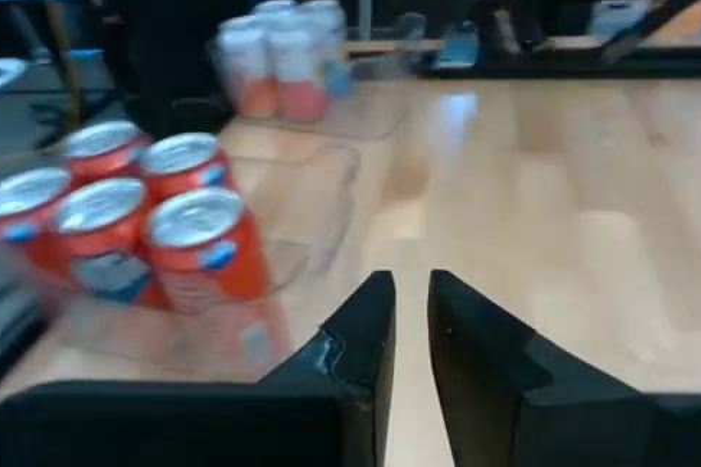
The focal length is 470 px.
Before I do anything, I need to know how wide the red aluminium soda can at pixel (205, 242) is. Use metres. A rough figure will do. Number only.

0.06

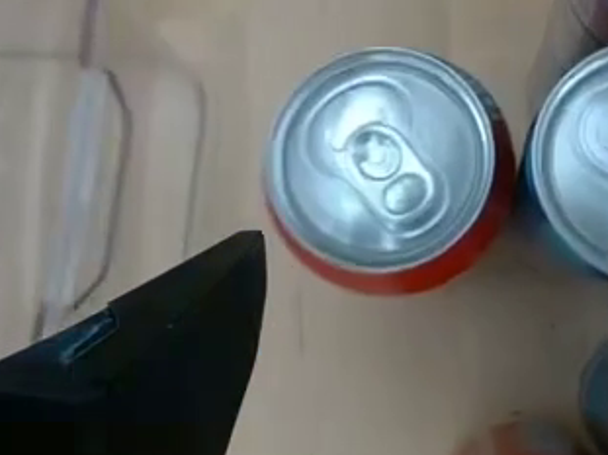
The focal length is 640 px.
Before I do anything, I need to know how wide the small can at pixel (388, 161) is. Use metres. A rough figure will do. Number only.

0.06

